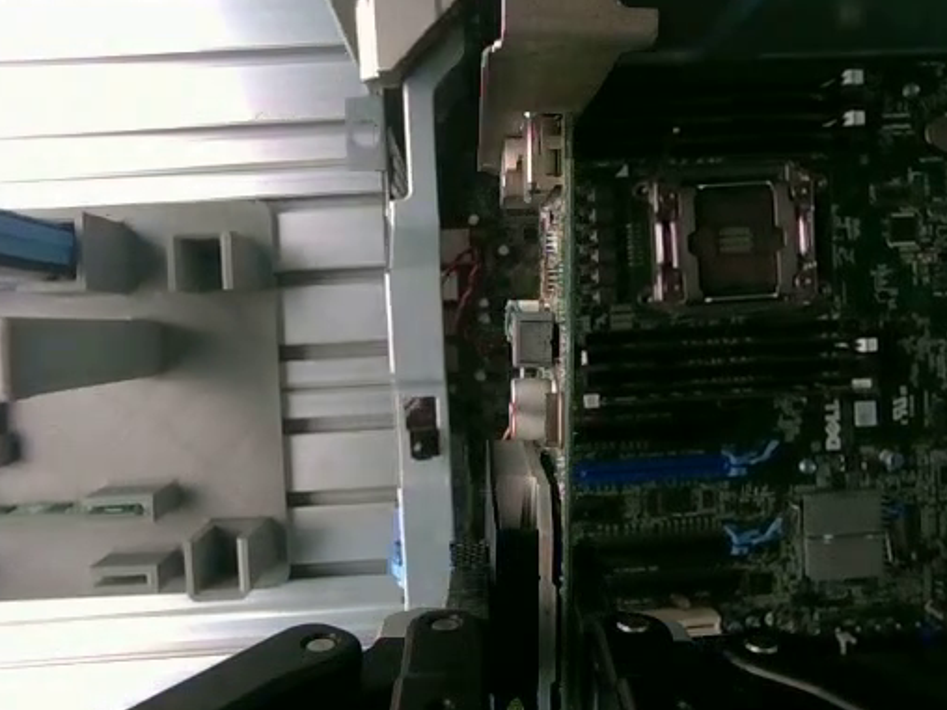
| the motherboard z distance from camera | 0.381 m |
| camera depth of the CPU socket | 0.380 m |
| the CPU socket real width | 0.084 m |
